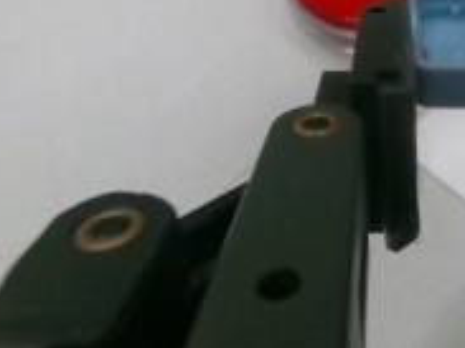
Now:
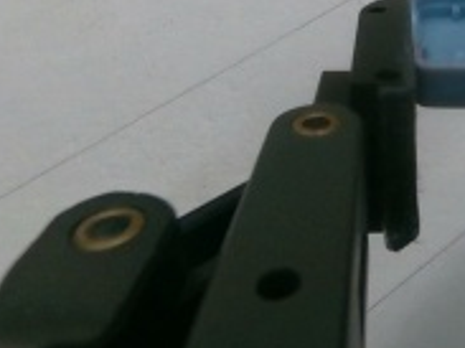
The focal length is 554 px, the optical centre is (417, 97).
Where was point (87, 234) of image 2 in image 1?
on the gripper
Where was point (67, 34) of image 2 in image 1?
out of view
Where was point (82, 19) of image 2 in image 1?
out of view
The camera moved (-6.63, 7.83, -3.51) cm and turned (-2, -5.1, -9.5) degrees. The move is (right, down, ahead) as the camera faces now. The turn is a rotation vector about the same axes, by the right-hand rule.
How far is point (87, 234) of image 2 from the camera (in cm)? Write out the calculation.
Same point in image 1: it moves with the camera, so can't triangulate
Estimated depth ≈ 6.0 cm
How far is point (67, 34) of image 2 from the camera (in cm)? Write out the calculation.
Same point in image 1: out of view, so can't triangulate
Estimated depth ≈ 19.5 cm
